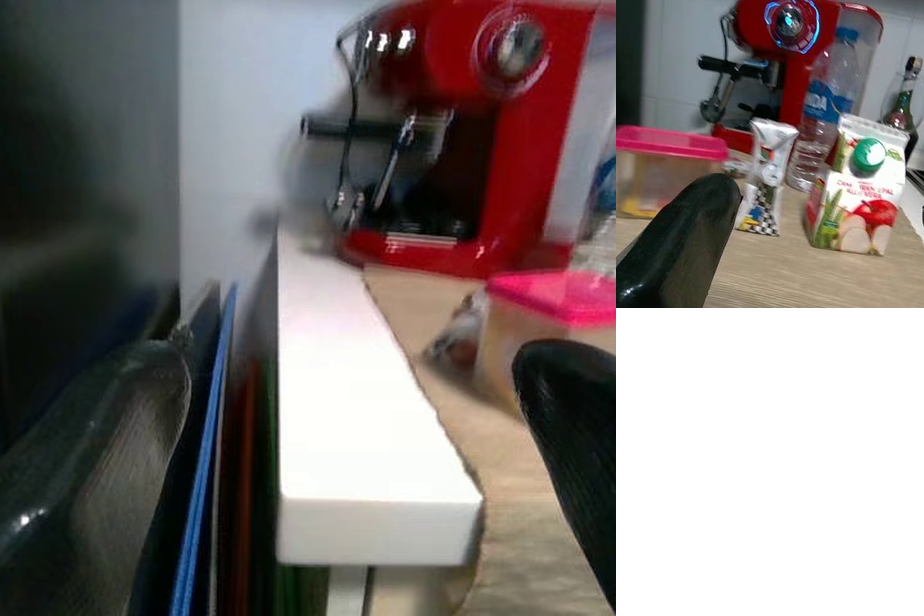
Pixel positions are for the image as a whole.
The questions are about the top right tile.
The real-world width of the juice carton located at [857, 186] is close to 80 mm.
